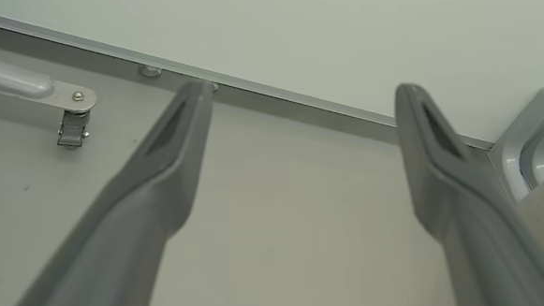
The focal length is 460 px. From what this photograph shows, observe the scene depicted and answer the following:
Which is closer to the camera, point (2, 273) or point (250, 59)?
point (2, 273)

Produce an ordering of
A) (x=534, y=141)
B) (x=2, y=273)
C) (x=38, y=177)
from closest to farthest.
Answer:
(x=2, y=273) → (x=38, y=177) → (x=534, y=141)

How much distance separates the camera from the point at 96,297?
67mm

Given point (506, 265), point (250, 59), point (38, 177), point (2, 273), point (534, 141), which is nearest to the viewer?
point (506, 265)

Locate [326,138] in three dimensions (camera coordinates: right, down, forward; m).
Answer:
(0.101, -0.028, 0.845)

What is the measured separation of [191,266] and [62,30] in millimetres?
403

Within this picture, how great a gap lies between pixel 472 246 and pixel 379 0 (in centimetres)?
63.3

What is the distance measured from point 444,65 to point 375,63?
115 millimetres

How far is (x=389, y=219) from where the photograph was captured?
765mm

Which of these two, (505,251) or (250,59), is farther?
(250,59)

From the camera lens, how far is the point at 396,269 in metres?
0.706

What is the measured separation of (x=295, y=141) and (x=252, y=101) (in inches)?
4.53

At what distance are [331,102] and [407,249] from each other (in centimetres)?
26.6

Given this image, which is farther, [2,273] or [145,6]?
[145,6]

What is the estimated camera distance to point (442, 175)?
3.18 inches

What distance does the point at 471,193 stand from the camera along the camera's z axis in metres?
0.077

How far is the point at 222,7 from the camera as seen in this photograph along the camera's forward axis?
65.4cm

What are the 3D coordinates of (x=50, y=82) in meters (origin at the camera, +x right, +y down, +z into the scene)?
(-0.300, -0.095, 0.616)

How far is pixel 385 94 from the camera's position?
30.59 inches

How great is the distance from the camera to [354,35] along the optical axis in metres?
0.689

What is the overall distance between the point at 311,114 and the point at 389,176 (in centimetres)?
18.3

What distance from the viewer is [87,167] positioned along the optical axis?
2.151 feet

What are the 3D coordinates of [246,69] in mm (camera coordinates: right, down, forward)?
(-41, -138, 741)
